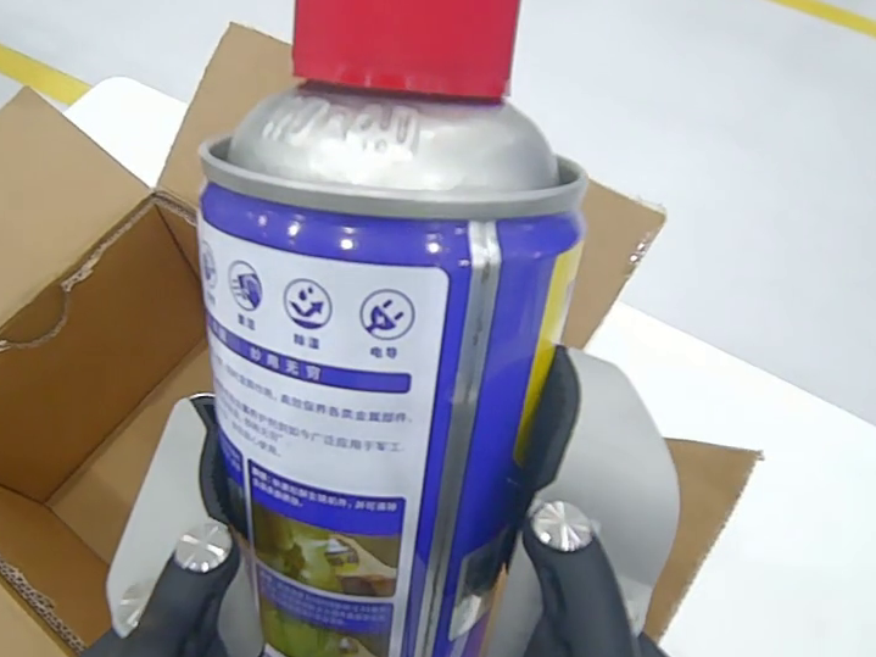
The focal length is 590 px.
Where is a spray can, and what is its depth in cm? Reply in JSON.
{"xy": [389, 229], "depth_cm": 7.5}
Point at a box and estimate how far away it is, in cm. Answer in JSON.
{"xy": [9, 315], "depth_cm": 36.7}
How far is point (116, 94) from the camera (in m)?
0.675
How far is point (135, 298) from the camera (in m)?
0.436
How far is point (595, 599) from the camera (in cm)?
7.4
